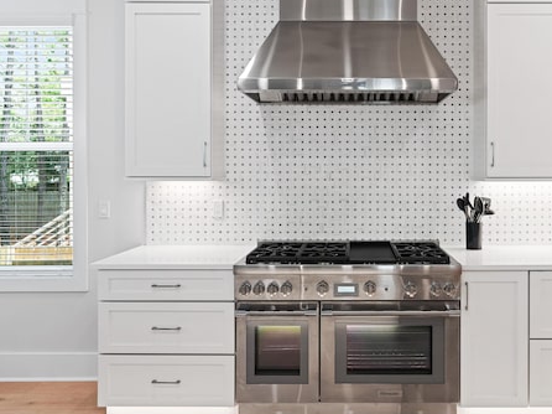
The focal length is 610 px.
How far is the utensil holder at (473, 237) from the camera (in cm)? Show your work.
Endpoints: (473, 221), (473, 250)
Physical size ≈ 16.7 cm
Size in pixels = 250 - 221 = 29 px
Distance = focal length × physical size / size in pixels = 610 × 16.7 / 29 = 351.3 cm
